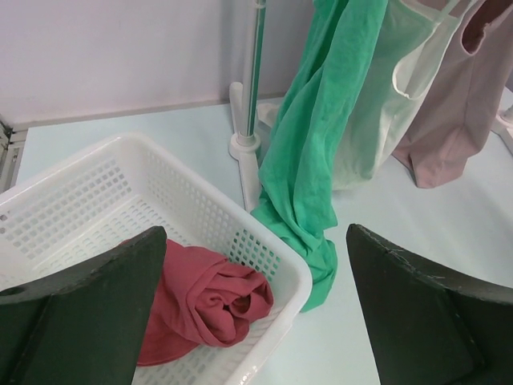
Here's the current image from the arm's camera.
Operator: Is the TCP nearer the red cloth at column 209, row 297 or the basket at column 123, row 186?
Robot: the red cloth
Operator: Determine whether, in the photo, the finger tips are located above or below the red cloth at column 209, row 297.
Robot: above
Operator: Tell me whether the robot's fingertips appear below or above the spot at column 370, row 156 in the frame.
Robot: below
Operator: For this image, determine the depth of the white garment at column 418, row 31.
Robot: roughly 353 millimeters
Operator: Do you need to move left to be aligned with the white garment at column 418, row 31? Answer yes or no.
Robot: no
